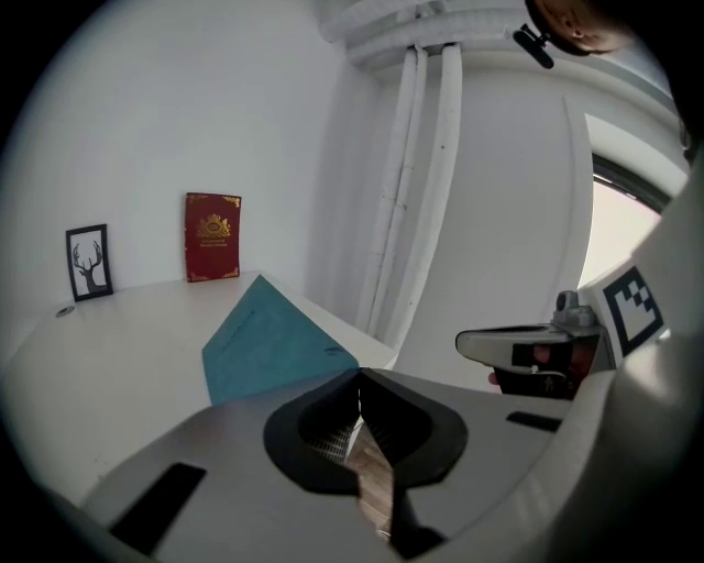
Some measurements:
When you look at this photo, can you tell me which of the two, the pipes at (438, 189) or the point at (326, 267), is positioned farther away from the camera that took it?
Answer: point at (326, 267)
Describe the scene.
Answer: A gripper is in front of a white surface in a white-walled room, with a flat teal item near its jaws. A dark red item with gold decoration and a small black-framed picture stand against the wall. White pipes run up the wall, and there is a bright window on the right.
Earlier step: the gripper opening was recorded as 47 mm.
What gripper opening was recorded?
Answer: The recorded gripper opening was 47 mm.
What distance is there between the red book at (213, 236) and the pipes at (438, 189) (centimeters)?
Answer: 71.4
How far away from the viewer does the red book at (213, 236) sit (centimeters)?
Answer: 40.2
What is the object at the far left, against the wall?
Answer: It is a black frame with a deer silhouette in it.
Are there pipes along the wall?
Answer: Yes, white ones.
